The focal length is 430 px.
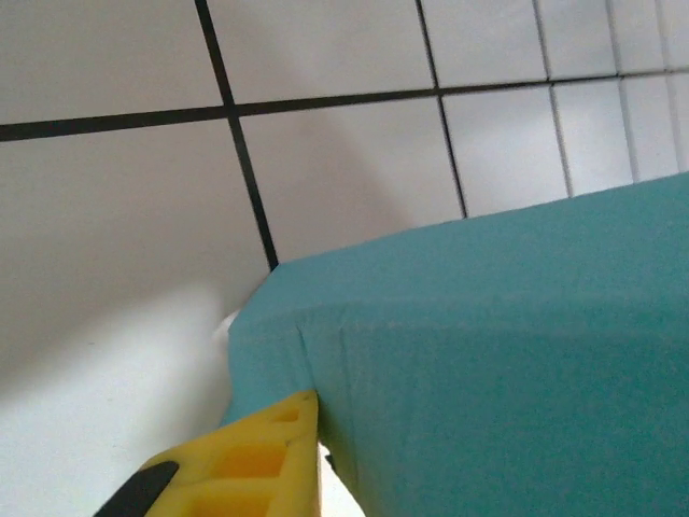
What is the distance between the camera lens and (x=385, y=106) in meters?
0.171

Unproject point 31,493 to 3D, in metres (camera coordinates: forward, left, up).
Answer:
(0.102, 0.075, -0.056)

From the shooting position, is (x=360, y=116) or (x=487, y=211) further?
(x=487, y=211)

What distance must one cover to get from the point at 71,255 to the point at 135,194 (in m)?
0.023

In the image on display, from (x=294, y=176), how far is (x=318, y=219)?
17 mm

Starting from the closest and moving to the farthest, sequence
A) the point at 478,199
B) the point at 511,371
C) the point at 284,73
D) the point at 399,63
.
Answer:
the point at 511,371 → the point at 284,73 → the point at 399,63 → the point at 478,199

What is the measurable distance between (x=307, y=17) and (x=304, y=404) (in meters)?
0.133

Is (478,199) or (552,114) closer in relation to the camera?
(478,199)

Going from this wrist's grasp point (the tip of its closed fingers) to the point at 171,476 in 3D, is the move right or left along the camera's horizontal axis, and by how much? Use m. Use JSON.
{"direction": "left", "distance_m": 0.026}

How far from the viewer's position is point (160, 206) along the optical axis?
121 mm

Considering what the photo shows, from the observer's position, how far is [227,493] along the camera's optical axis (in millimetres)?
58

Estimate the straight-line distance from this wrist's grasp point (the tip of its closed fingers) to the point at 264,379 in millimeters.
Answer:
31

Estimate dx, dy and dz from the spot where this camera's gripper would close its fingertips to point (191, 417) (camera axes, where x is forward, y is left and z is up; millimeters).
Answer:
(30, 46, -12)

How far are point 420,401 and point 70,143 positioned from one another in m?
0.106

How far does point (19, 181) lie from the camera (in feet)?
0.336

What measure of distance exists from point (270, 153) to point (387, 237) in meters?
0.049

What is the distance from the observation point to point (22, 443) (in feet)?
0.332

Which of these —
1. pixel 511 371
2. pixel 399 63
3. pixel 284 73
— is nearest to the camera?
pixel 511 371

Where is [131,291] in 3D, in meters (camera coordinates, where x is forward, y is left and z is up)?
(0.116, 0.058, -0.008)

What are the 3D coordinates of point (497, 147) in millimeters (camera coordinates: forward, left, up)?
(214, -78, 57)

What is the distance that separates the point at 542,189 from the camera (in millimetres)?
237

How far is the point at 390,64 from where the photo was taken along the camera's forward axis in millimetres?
174

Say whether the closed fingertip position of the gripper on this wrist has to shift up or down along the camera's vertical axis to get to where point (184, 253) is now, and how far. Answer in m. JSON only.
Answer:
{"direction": "up", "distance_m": 0.036}

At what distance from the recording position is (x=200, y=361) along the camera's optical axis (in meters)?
0.126

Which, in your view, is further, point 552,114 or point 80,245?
point 552,114

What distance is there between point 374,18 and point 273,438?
0.531 feet

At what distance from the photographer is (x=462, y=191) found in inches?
7.77
